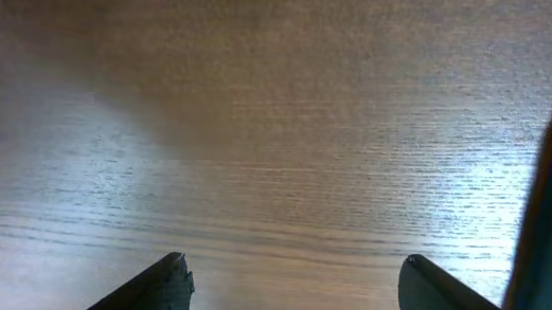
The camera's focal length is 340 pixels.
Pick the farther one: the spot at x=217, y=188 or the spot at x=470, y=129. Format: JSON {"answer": "spot at x=217, y=188"}
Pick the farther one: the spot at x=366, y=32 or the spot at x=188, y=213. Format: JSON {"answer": "spot at x=188, y=213"}
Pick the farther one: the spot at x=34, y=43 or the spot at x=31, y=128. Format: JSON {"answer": "spot at x=31, y=128"}
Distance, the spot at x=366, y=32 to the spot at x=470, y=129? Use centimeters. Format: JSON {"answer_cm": 6.7}
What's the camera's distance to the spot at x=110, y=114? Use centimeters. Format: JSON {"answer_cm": 19.7}
